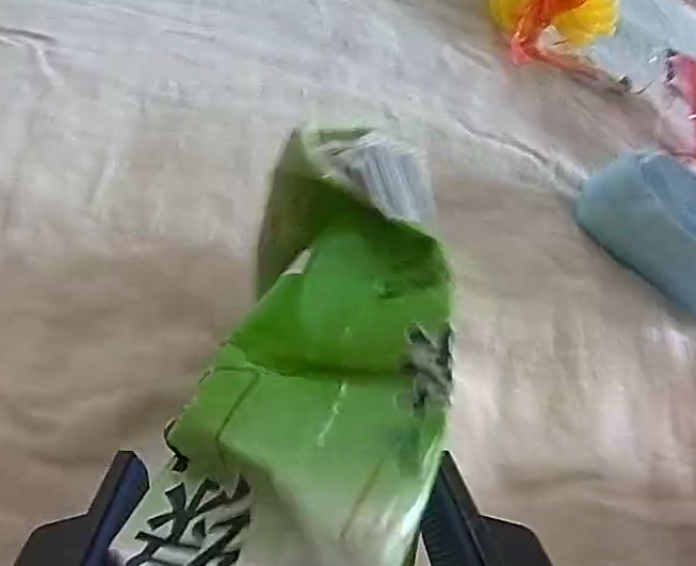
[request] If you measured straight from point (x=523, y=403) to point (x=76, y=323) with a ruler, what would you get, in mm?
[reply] 115
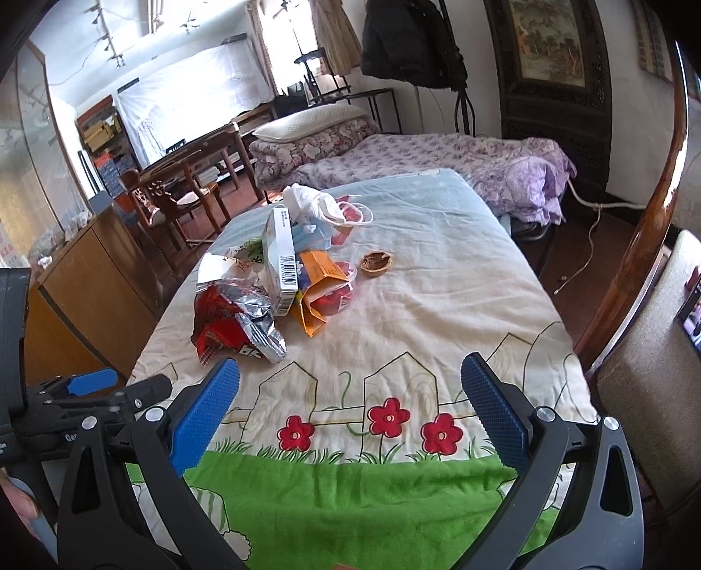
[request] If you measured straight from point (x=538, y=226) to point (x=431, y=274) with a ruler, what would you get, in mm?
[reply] 559
